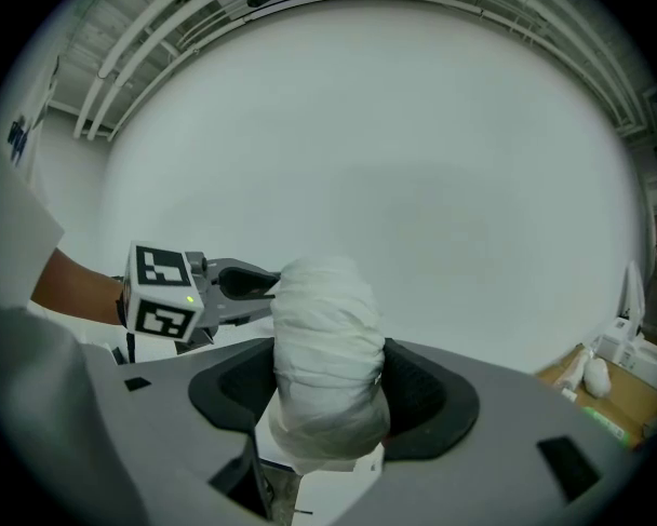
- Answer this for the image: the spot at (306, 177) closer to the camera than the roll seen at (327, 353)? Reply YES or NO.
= NO
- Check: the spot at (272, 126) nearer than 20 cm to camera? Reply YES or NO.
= NO
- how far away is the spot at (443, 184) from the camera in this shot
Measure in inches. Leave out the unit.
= 12.5
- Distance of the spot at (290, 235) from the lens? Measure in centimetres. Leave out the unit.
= 38.6
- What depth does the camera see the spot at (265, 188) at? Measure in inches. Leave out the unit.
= 15.2
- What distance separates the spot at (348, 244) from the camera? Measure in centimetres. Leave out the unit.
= 36.7
